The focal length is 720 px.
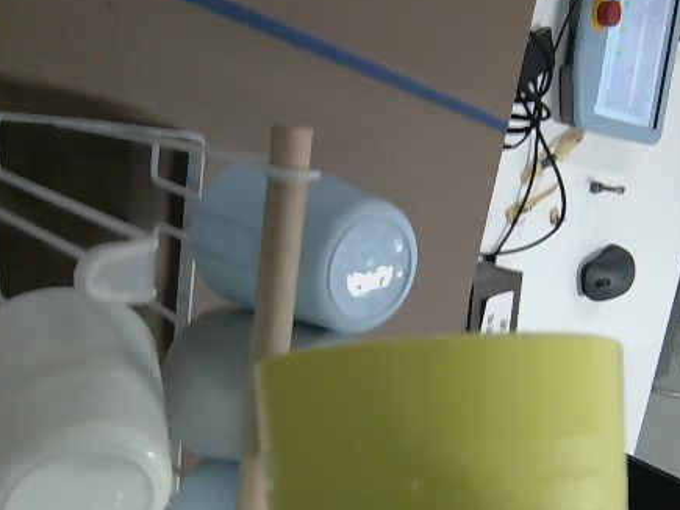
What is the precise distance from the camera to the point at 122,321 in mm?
281

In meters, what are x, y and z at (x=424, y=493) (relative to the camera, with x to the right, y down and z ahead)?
(0.010, 0.029, 0.086)

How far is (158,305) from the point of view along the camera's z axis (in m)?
0.406

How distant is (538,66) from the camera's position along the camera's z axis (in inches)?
29.64

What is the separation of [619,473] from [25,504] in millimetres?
183

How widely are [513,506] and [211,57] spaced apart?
36.3cm

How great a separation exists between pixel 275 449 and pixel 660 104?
94.5cm

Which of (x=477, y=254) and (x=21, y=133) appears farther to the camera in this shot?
(x=477, y=254)

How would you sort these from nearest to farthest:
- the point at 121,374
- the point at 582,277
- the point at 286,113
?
the point at 121,374 → the point at 286,113 → the point at 582,277

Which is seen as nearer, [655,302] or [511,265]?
[511,265]

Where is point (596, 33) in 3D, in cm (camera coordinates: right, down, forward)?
(28.2, -24.4, 78.6)

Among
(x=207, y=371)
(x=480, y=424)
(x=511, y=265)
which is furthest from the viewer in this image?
(x=511, y=265)

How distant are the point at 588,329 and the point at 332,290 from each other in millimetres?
780

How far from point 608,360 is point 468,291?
51.1 centimetres

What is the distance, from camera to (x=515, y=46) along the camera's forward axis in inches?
22.88

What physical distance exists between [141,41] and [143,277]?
0.195m

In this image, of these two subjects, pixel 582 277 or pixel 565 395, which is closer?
pixel 565 395

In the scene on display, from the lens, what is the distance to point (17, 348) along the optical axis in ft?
0.829

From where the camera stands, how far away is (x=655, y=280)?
108.6 centimetres

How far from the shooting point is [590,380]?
9.6cm

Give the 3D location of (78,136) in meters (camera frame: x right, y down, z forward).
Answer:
(-0.128, -0.058, 0.368)

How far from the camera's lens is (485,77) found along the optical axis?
0.566 m

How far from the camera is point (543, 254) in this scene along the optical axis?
0.859 metres
